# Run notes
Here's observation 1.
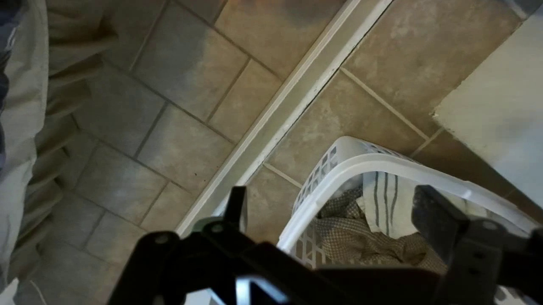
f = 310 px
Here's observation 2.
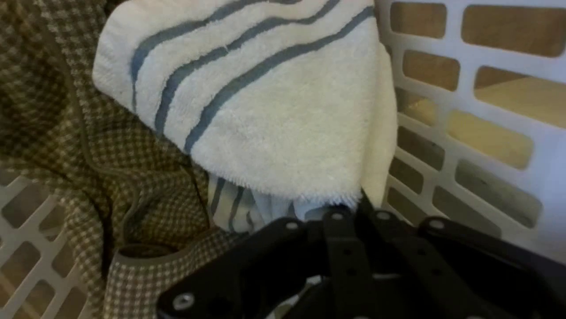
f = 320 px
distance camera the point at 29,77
9.1 in
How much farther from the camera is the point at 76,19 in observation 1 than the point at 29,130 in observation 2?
23.7 in
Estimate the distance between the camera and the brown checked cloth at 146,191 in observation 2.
11.5 in
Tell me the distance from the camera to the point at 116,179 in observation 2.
11.6 in
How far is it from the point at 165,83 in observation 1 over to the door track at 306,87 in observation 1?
22.1 in
